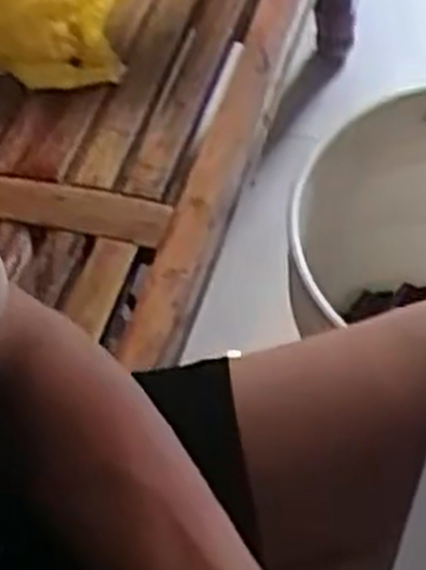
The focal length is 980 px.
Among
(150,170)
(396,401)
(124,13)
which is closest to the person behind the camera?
(396,401)

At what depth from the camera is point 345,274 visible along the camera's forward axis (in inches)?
41.51

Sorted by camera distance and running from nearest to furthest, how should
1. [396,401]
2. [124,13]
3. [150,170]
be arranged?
[396,401] < [150,170] < [124,13]

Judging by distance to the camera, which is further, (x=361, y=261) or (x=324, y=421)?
(x=361, y=261)

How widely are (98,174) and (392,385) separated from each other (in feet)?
1.562

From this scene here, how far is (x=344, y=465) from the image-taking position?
0.513 m

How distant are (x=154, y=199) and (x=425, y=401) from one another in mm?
431

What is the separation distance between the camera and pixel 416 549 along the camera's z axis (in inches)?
15.86

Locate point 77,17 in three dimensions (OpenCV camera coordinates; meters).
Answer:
(-0.136, -0.270, 1.049)

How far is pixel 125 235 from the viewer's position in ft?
2.844

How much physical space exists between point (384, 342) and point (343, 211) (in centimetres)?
49.4

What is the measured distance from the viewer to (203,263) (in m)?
0.824

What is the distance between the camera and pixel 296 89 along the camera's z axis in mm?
1492

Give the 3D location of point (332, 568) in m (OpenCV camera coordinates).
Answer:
(0.073, 0.172, 0.584)

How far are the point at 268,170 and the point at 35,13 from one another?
1.175ft

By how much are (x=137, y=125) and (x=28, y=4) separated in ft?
0.675

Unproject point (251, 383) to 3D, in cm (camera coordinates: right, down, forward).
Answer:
(2.2, 5.5, 54.6)

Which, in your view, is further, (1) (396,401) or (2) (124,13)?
(2) (124,13)

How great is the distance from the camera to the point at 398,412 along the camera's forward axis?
499mm

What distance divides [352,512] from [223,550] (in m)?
0.166

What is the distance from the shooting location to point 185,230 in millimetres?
851

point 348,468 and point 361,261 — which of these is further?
point 361,261

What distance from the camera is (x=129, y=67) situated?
1.007m
